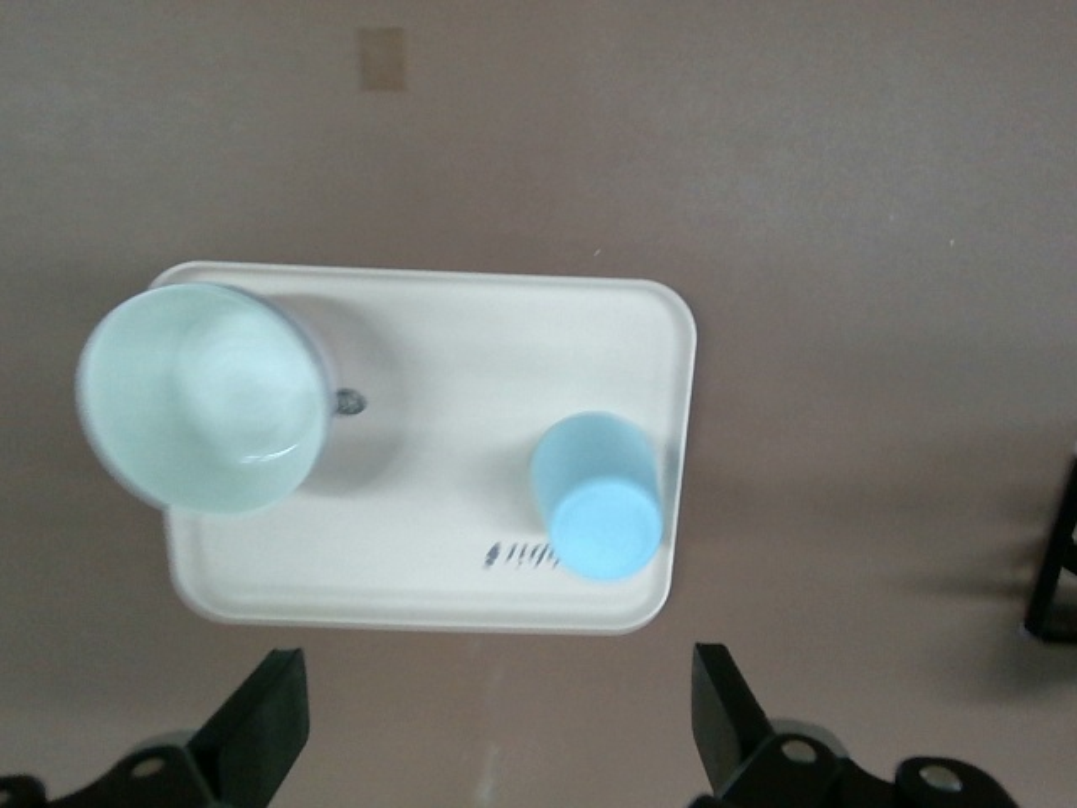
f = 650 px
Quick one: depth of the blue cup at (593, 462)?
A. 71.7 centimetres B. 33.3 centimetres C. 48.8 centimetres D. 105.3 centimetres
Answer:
B. 33.3 centimetres
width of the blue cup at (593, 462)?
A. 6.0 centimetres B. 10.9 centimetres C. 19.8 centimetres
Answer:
A. 6.0 centimetres
